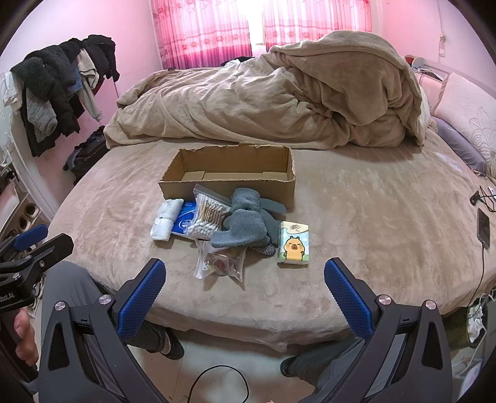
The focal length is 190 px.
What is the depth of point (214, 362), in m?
0.518
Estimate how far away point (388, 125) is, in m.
0.458
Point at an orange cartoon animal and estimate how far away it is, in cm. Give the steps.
Position in the image: (293, 246)
Edge pixels: (293, 260), (294, 237)
Span in pixels = sqrt((294 - 293)^2 + (260 - 237)^2) = 23 px
Physical span: about 3.4 cm
Distance = focal length * physical span / span in pixels = 190 * 3.4 / 23 = 28.1 cm
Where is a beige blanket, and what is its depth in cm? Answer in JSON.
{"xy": [345, 87], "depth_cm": 36.4}
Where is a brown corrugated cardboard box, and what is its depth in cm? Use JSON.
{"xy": [223, 168], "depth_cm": 44.0}
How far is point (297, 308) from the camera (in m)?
0.242
